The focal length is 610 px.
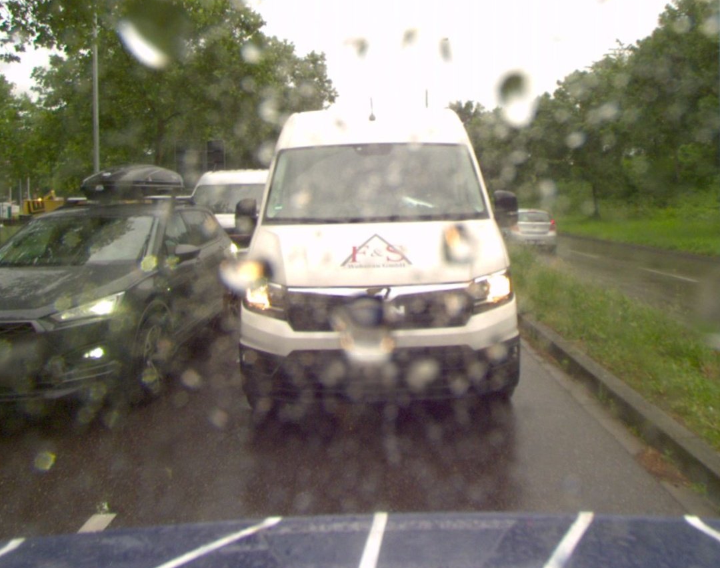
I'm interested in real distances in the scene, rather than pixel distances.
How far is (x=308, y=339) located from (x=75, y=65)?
903 inches

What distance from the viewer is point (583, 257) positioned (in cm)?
1937

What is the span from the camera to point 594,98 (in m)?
35.6

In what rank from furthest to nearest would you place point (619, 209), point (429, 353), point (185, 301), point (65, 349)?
point (619, 209)
point (185, 301)
point (65, 349)
point (429, 353)

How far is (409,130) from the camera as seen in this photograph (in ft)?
18.1

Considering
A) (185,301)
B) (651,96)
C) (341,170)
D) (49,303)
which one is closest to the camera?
(49,303)

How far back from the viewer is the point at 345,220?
594 cm

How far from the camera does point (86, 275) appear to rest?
5.58 m

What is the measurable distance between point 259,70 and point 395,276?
2031cm

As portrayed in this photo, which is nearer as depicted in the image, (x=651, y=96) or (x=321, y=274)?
(x=321, y=274)

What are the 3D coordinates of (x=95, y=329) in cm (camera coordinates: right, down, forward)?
(-191, 31, 453)

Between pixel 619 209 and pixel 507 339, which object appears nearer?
pixel 507 339

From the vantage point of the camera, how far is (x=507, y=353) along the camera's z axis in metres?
3.99

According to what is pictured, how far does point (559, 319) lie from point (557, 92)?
36.1m

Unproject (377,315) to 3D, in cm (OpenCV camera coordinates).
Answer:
(11, 19, 386)

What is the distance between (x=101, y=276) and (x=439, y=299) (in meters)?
3.10

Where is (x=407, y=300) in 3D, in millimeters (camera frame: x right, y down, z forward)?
(302, 95, 3865)

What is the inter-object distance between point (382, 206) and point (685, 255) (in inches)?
643

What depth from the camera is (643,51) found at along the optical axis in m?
22.5

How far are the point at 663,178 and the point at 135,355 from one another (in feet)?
158

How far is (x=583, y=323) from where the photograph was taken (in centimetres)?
604

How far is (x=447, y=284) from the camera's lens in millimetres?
3959

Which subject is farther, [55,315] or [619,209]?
[619,209]
